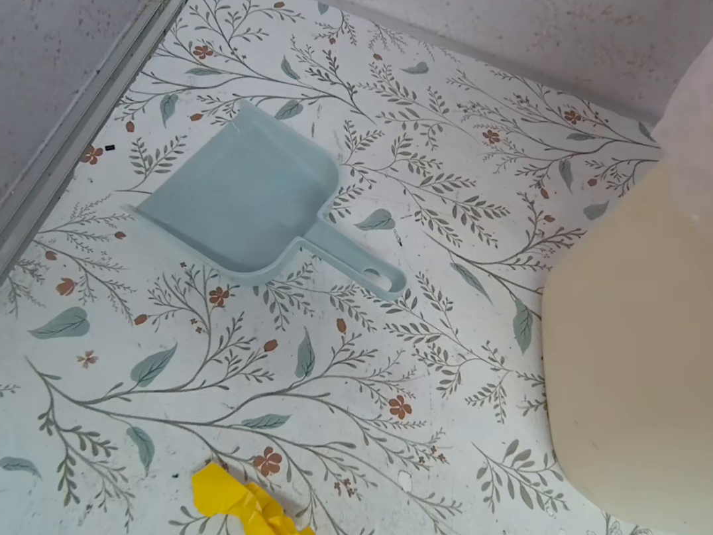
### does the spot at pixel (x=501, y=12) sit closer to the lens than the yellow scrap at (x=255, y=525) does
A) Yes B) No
B

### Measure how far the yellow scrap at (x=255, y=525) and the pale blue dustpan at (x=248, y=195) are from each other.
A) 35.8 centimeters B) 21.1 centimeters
B

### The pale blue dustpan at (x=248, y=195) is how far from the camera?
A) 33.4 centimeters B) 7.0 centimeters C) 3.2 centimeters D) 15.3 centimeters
A

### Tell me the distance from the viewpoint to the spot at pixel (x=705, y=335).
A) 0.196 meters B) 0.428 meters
A

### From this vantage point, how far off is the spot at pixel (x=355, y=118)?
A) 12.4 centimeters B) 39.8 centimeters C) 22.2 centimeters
B

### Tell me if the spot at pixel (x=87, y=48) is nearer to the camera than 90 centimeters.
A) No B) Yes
B

